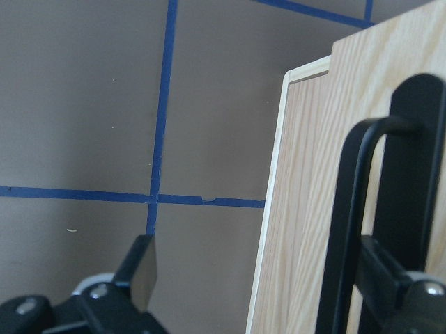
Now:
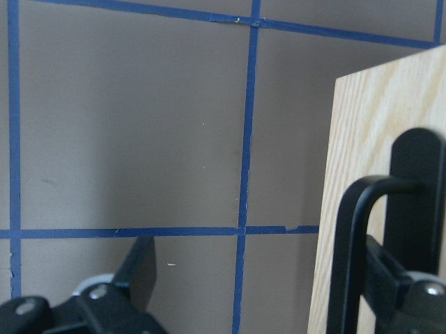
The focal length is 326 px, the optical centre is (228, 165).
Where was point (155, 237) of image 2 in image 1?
[54, 199]
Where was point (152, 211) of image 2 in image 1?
[51, 170]
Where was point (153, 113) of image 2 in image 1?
[57, 62]
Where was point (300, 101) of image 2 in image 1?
[223, 65]
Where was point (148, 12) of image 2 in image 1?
out of view
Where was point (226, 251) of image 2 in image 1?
[134, 220]
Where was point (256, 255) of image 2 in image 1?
[168, 225]
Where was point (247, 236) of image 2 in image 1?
[159, 204]
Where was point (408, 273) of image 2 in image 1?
on the gripper
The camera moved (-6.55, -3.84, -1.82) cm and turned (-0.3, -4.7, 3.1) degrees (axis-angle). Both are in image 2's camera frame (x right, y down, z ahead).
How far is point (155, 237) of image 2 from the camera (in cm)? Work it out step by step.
In image 1: (54, 199)
Lens distortion: small
Without the rotation = (54, 199) rotated by (0.3, 4.7, -3.1) degrees = (89, 204)
Shift in x = 89 - 155 = -66 px
Pixels from centre = 89 - 228 = -139 px
Depth = (focal length * move right - pixels from centre * move ahead) / shift = (326 * (-6.55) - (-139) * (-1.82)) / (-66) = (-2135.3 - 252.98) / (-66) = -2388.28 / (-66) = 36.2 cm
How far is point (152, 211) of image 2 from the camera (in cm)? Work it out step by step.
In image 1: (51, 170)
Lens distortion: small
Without the rotation = (51, 170) rotated by (0.3, 4.7, -3.1) degrees = (85, 177)
Shift in x = 85 - 152 = -67 px
Pixels from centre = 85 - 228 = -143 px
Depth = (focal length * move right - pixels from centre * move ahead) / shift = (326 * (-6.55) - (-143) * (-1.82)) / (-67) = (-2135.3 - 260.26) / (-67) = -2395.56 / (-67) = 35.8 cm
